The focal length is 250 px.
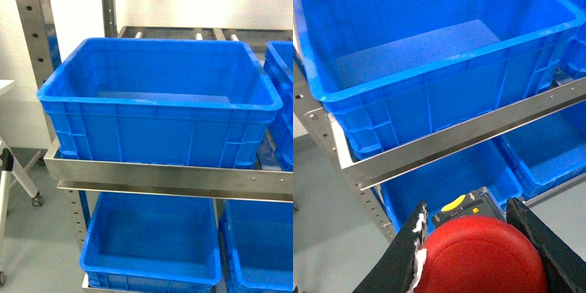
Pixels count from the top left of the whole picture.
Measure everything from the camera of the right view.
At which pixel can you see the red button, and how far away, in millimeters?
(481, 259), 66 millimeters

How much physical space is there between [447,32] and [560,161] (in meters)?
0.69

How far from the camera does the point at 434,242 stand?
7.0 cm

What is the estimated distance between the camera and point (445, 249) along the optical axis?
6.8cm

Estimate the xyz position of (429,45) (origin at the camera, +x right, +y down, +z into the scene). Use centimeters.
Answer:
(-2.5, -25.0, 62.1)

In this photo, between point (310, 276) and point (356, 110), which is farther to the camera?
point (310, 276)

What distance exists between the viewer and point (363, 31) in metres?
0.58

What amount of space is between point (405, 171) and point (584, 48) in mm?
430

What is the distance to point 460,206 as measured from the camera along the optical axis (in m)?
0.11

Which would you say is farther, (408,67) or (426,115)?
(408,67)

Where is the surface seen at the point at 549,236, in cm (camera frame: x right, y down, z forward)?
(3.3, 2.7, 7.2)

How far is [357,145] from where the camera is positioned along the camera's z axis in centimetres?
41.1

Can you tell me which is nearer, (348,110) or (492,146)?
(348,110)

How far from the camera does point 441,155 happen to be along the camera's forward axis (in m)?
0.52

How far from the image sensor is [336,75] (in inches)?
20.32

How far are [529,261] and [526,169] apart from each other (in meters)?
0.82

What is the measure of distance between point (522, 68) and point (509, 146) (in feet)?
1.64

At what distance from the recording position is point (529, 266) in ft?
0.21
